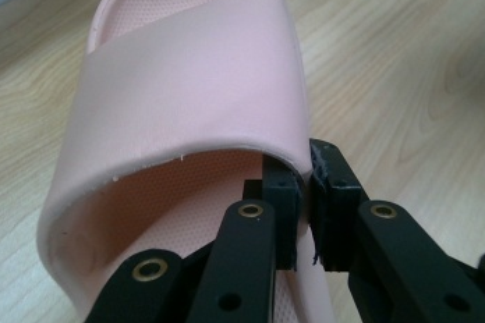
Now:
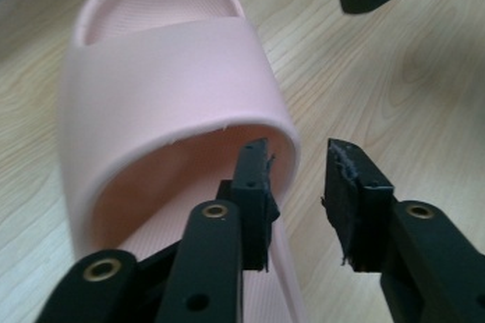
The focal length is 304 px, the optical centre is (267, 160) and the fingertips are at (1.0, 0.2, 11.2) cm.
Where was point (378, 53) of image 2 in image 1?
[419, 59]
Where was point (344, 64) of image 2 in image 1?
[382, 70]
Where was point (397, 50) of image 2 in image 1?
[440, 57]
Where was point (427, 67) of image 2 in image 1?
[472, 77]
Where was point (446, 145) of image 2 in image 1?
out of view
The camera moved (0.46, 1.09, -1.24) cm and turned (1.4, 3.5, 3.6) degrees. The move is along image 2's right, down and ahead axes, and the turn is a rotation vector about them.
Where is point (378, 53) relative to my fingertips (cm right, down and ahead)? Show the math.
In image 1: (419, 59)
Lens distortion: small, but the shift is too small to rely on once the turn is undone
Depth by eye ≈ 24.5 cm
Right of the camera = (x − centre x) × depth ÷ focal length = (378 − 267) × 24.5 ÷ 304 = 8.9 cm
Down from the camera = (y − centre y) × depth ÷ focal length = (53 − 160) × 24.5 ÷ 304 = -8.6 cm
Offset = (right, down, depth) − fingertips = (8.9, -8.6, 24.5) − (1.0, 0.2, 11.2) = (7.9, -8.8, 13.3) cm
Between the fingers? no
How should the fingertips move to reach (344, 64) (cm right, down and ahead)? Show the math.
In image 1: (382, 70)
Lens distortion: small
Corrected for the turn = (382, 70) rotated by (-1.4, -3.5, -3.6) degrees = (355, 73)
Shift in x = 355 − 344 = 11 px
Pixels from centre = 355 − 267 = 88 px
Depth = (focal length × move right − pixels from centre × move ahead) ÷ shift = (304 × 0.46 − 88 × (-1.24)) ÷ 11 = (139.84 − (-109.12)) ÷ 11 = 248.96 ÷ 11 = 22.6 cm
Right of the camera = (x − centre x) × depth ÷ focal length = (344 − 267) × 22.6 ÷ 304 = 5.7 cm
Down from the camera = (y − centre y) × depth ÷ focal length = (64 − 160) × 22.6 ÷ 304 = -7.1 cm
Offset = (right, down, depth) − fingertips = (5.7, -7.1, 22.6) − (1.0, 0.2, 11.2) = (4.7, -7.3, 11.4) cm
Between the fingers? no
